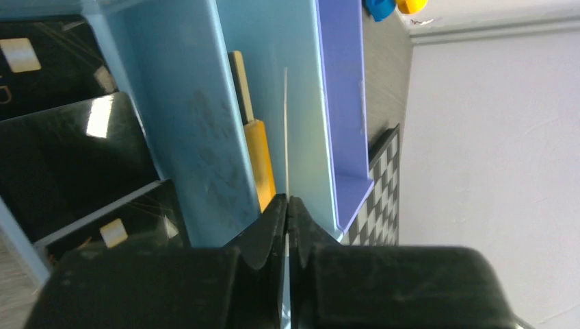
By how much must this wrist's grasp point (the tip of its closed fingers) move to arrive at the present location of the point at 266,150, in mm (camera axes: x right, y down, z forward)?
(-12, -28, 46)

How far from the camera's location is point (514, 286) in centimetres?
60.3

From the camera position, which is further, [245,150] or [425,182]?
[425,182]

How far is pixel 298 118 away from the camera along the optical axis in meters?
0.19

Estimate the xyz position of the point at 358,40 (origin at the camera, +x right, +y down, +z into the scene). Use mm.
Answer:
(51, -93, 219)

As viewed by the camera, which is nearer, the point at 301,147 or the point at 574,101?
the point at 301,147

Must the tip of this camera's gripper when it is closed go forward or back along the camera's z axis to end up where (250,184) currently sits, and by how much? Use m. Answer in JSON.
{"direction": "back", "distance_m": 0.023}

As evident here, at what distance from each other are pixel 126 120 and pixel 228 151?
0.05 meters

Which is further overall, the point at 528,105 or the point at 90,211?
the point at 528,105

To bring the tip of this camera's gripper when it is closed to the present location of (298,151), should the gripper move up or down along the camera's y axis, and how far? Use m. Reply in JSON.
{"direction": "up", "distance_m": 0.028}

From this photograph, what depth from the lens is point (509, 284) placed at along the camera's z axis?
60.7 centimetres

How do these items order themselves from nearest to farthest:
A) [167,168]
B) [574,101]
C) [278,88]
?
[167,168]
[278,88]
[574,101]

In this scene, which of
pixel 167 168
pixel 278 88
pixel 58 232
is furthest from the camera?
pixel 278 88

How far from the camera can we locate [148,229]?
13.6 cm

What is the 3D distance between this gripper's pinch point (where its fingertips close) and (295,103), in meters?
0.07

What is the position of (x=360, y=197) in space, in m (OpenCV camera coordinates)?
(0.060, 0.027, 0.250)

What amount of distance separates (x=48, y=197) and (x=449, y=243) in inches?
28.91

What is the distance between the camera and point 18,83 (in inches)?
4.05

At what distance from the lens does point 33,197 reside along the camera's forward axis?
10.1 centimetres

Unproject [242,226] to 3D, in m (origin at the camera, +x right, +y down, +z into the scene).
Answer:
(-0.022, 0.029, 0.139)

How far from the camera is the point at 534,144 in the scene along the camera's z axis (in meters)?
0.58

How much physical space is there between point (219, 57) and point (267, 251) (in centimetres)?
6.9

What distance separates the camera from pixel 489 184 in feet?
2.04

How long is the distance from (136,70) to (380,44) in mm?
442

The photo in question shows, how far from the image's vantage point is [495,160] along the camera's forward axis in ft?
2.02

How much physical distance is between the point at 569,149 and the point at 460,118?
194mm
